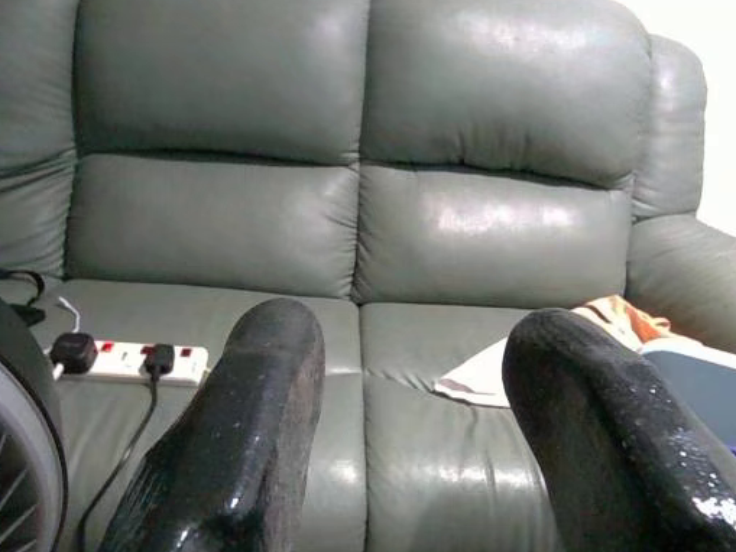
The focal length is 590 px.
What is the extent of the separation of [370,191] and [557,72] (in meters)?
0.388

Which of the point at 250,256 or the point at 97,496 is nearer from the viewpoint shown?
the point at 97,496

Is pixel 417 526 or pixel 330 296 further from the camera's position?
pixel 330 296

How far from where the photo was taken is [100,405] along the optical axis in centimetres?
69.9

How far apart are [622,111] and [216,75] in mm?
727

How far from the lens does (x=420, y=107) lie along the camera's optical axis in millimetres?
1028

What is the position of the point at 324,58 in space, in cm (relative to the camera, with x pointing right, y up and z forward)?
(-7.4, 37.5, 101.3)

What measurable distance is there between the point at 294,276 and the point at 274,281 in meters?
0.036

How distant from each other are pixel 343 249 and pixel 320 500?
515mm

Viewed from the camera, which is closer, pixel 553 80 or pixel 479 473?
pixel 479 473

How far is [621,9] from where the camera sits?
1.122m

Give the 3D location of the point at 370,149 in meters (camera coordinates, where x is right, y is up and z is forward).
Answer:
(0.006, 0.231, 1.072)

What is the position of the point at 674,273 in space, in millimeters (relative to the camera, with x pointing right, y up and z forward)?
(532, 4, 1005)

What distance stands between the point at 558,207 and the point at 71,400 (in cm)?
84.5

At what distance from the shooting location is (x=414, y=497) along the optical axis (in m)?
0.641

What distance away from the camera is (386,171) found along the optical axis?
1077 millimetres

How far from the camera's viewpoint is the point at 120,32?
98.5 cm

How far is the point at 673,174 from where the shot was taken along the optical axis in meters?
1.138

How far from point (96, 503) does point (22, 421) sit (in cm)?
37.9

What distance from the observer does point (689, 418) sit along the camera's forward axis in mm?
64

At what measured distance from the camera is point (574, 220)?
1072 millimetres
